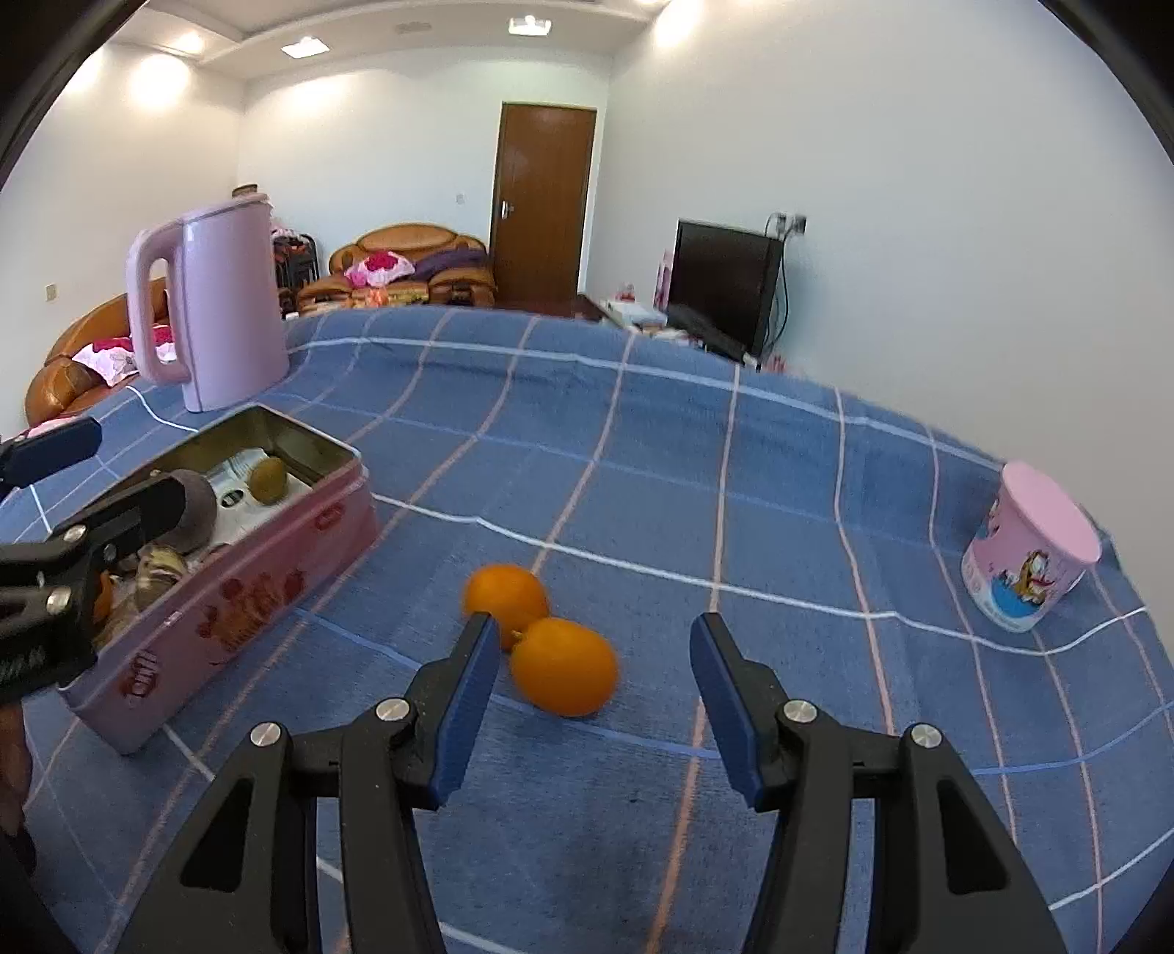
The way the dark TV must go, vertically in the frame, to land at the orange near <564, 667> is down.
the depth move for the orange near <564, 667> to reach the dark TV, relative to the camera, is farther
